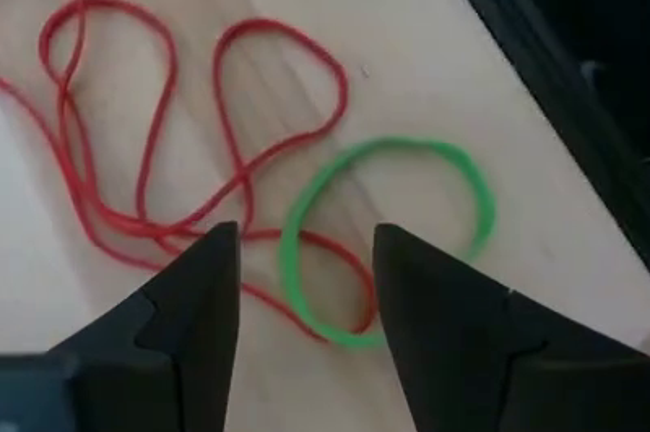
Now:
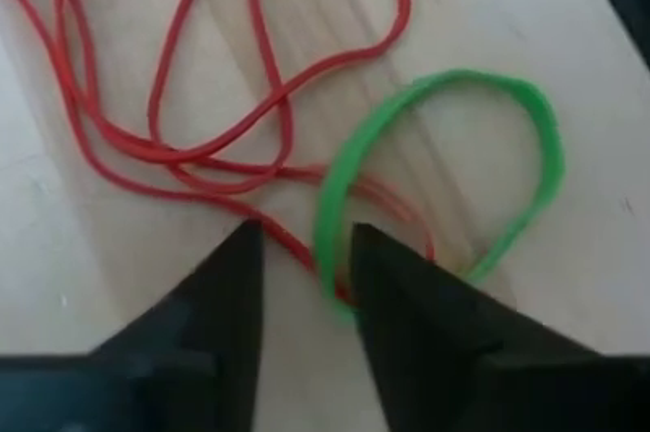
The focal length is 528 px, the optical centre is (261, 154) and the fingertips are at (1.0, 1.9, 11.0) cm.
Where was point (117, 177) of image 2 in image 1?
[114, 252]
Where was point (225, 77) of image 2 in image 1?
[196, 163]
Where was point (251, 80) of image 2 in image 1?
[218, 164]
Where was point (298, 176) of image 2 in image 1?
[262, 236]
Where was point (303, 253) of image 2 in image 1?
[274, 299]
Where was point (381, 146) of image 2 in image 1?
[328, 204]
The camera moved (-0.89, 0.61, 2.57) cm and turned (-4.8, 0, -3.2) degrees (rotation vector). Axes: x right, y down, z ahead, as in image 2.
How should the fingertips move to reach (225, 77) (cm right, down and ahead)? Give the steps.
Same point in image 1: (196, 163)
Lens distortion: small
With the camera's turn undone = (196, 163) rotated by (4.8, 0, 3.2) degrees = (197, 115)
Shift in y = 115 − 77 = 38 px
Pixels from centre = 115 − 154 = -39 px
Depth = (focal length × move down − pixels from centre × move ahead) / shift = (528 × 0.61 − (-39) × 2.57) / 38 = (322.08 − (-100.23)) / 38 = 422.31 / 38 = 11.1 cm
Right of the camera = (x − centre x) × depth / focal length = (225 − 261) × 11.1 / 528 = -0.8 cm
Down from the camera = (y − centre y) × depth / focal length = (77 − 154) × 11.1 / 528 = -1.6 cm
Offset = (right, down, depth) − fingertips = (-0.8, -1.6, 11.1) − (1.0, 1.9, 11.0) = (-1.8, -3.5, 0.1) cm
Between the fingers? no
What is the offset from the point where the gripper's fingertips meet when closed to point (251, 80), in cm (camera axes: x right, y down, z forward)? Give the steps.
Same point in image 1: (218, 164)
Lens distortion: small
With the camera's turn undone = (218, 164) rotated by (4.8, 0, 3.2) degrees = (219, 117)
Shift in y = 117 − 80 = 37 px
Pixels from centre = 117 − 154 = -37 px
Depth = (focal length × move down − pixels from centre × move ahead) / shift = (528 × 0.61 − (-37) × 2.57) / 37 = (322.08 − (-95.09)) / 37 = 417.17 / 37 = 11.3 cm
Right of the camera = (x − centre x) × depth / focal length = (251 − 261) × 11.3 / 528 = -0.2 cm
Down from the camera = (y − centre y) × depth / focal length = (80 − 154) × 11.3 / 528 = -1.6 cm
Offset = (right, down, depth) − fingertips = (-0.2, -1.6, 11.3) − (1.0, 1.9, 11.0) = (-1.2, -3.5, 0.3) cm
Between the fingers? no
